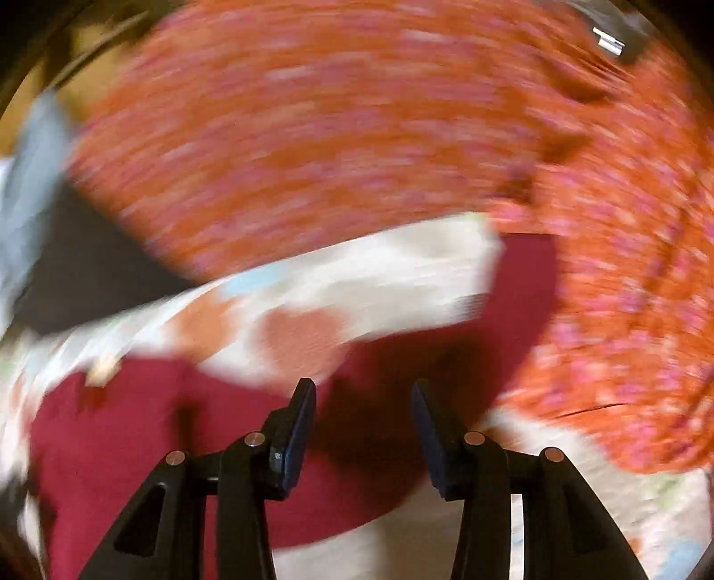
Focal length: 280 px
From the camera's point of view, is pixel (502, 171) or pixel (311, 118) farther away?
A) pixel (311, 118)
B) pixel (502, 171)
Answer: B)
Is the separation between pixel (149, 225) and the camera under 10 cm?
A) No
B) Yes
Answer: A)
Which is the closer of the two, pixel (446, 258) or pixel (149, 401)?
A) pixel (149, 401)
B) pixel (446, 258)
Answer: A)
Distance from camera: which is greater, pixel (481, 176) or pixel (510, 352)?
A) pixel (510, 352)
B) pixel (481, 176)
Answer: B)
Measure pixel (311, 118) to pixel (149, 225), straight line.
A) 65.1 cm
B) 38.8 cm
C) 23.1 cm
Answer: C)
